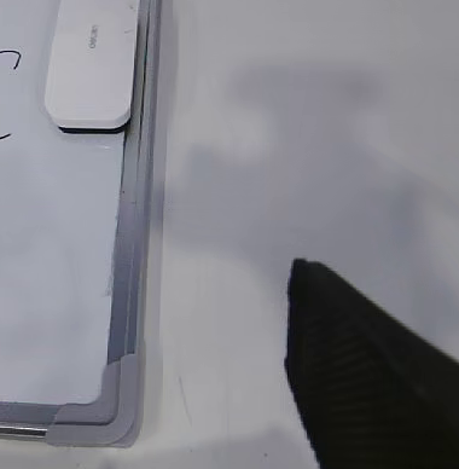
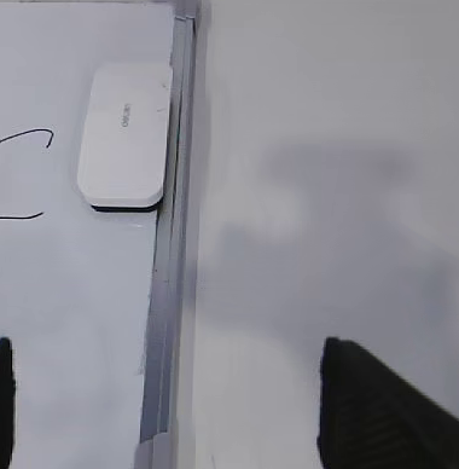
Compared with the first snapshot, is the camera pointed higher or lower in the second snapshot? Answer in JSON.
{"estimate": "higher"}
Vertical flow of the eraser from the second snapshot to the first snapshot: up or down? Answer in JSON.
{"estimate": "up"}
